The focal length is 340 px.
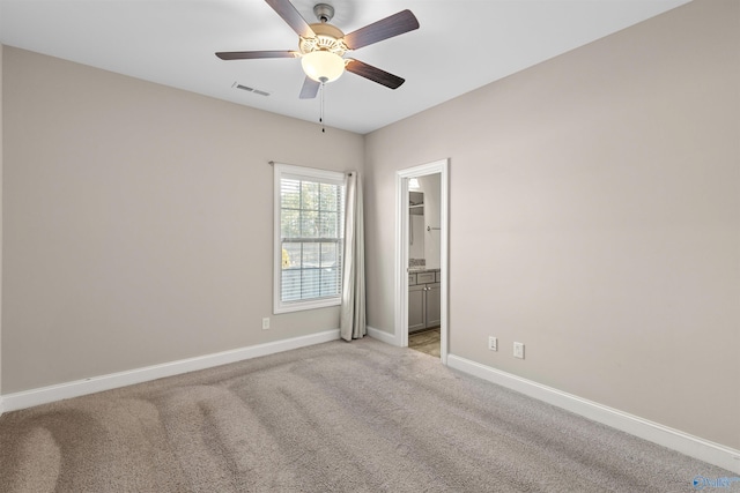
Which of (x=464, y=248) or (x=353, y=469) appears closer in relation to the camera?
(x=353, y=469)

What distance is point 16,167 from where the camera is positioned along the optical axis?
8.75 feet

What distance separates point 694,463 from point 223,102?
4.77 m

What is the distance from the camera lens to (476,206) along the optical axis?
3408mm

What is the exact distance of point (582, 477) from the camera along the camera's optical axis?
1.94 m

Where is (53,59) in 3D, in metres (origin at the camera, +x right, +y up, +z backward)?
(-2.58, 1.53, -2.80)

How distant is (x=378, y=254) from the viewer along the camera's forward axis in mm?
4602

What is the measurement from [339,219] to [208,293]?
1.85m

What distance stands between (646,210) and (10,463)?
427 cm

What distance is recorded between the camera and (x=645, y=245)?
231 cm

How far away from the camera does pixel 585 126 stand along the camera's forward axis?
261cm

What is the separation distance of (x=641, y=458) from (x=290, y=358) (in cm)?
307

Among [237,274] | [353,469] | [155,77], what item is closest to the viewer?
[353,469]

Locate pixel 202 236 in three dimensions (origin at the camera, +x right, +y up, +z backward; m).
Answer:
(-1.72, 0.11, -3.54)

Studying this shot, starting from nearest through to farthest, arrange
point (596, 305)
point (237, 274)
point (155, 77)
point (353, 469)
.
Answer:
point (353, 469) → point (596, 305) → point (155, 77) → point (237, 274)

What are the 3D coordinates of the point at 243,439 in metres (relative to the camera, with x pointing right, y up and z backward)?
(-0.85, -1.29, -2.30)

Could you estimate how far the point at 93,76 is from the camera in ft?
9.72

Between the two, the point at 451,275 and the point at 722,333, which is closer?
the point at 722,333

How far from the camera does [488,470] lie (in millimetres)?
2006

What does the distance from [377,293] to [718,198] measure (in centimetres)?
339

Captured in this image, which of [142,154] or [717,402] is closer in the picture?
[717,402]

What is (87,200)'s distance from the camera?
2939 mm

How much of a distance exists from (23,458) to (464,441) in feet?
8.96
